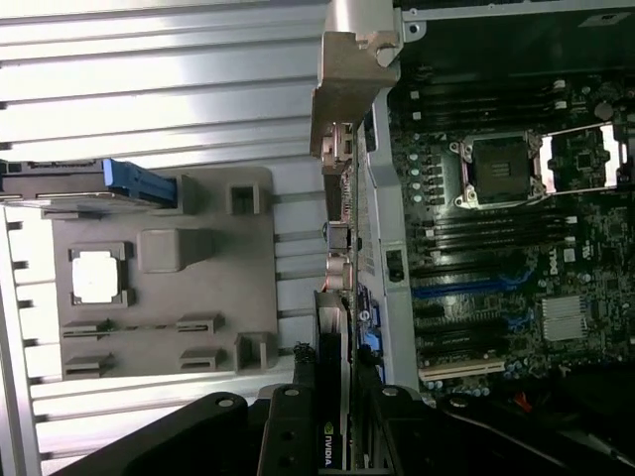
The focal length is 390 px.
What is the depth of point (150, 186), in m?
0.300
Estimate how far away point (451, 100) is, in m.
0.389
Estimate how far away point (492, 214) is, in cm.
39.7
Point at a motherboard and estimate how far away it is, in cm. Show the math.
Pixel: (519, 208)
Endpoints: (511, 80), (511, 384)
Span in pixels = 384 - 80 = 304 px
Real span: about 31.1 cm
Distance from the camera = focal length * real span / span in pixels = 390 * 31.1 / 304 = 39.9 cm
